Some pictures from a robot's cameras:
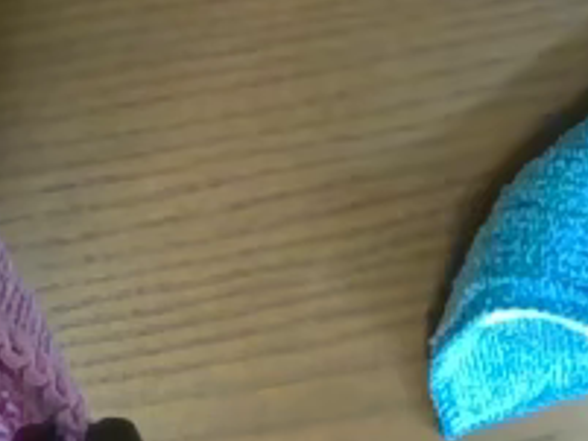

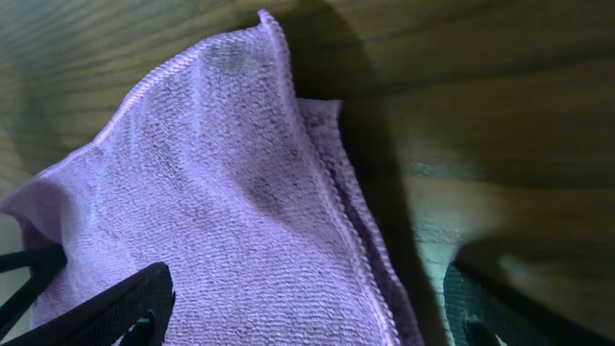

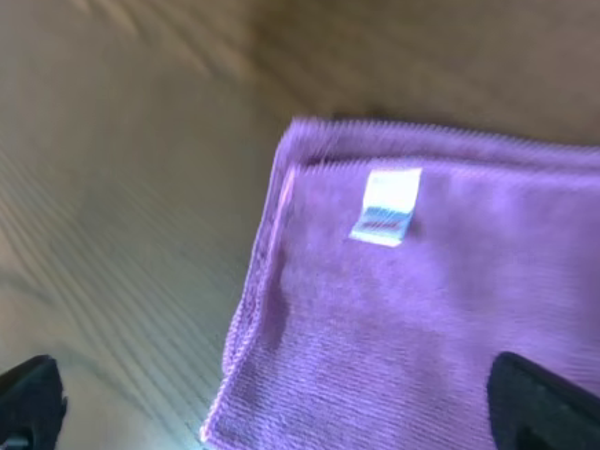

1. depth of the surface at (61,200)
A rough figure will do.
~0.30 m
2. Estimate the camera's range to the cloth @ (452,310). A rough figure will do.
~0.20 m
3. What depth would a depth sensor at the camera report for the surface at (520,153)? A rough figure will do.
~0.20 m
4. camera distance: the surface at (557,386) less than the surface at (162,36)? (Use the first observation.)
no
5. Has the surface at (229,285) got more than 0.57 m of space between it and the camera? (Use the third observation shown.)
no
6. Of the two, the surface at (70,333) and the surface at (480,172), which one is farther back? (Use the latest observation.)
the surface at (70,333)
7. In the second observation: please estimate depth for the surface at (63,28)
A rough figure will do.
~0.19 m
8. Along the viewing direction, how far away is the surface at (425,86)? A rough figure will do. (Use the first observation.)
~0.22 m
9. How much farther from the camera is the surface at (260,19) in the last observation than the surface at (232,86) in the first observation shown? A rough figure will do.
0.06 m
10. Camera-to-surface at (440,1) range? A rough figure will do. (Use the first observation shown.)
~0.22 m
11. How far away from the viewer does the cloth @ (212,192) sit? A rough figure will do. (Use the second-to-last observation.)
~0.13 m
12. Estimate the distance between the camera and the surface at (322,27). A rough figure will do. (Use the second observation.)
~0.10 m
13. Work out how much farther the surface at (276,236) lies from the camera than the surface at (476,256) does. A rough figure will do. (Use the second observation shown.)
~0.03 m
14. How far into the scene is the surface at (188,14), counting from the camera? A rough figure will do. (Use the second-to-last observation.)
~0.13 m
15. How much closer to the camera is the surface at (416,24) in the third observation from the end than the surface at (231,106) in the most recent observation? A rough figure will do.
0.04 m
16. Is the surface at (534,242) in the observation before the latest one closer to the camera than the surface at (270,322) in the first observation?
yes
